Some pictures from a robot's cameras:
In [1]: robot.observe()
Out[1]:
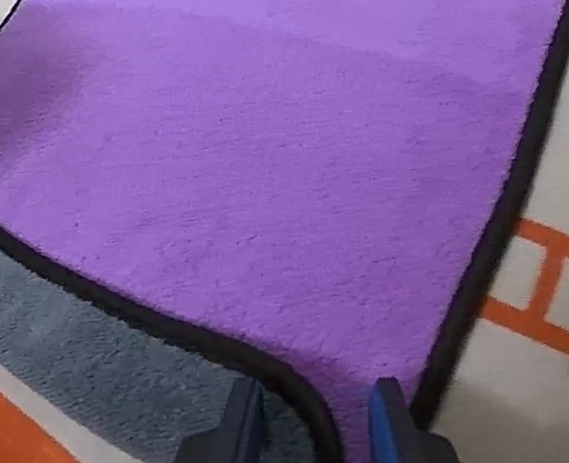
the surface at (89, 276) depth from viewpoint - 17.3 cm.
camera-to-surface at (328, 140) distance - 16.8 cm.
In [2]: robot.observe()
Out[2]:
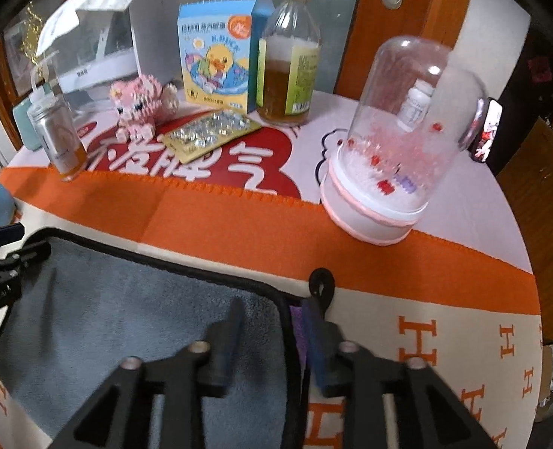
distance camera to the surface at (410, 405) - 4.4 cm.
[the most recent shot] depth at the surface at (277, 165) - 24.4 cm.
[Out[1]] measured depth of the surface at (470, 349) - 13.5 cm.
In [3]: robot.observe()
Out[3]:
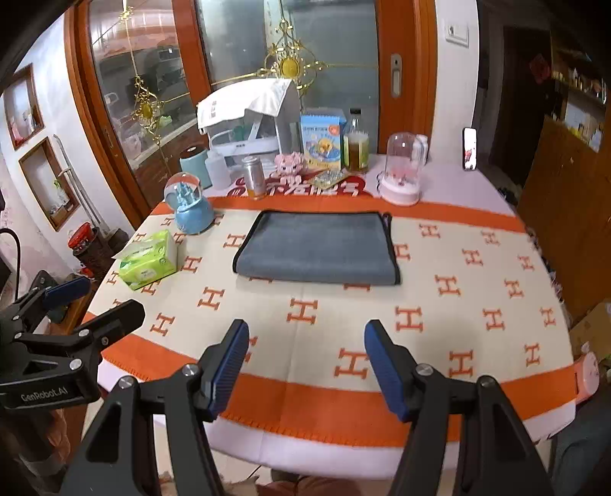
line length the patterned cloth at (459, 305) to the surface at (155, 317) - 56.6 cm.
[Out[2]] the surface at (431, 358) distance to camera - 13.9 cm.
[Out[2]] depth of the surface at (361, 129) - 16.0 cm.
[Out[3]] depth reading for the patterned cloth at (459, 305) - 34.1 cm.
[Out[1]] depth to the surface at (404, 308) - 14.2 cm.
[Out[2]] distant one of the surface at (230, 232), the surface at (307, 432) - The surface at (230, 232).
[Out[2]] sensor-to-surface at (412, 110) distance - 12.0 cm.
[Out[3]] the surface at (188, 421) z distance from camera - 5.5 cm.
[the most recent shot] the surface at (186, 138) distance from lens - 110.2 cm.
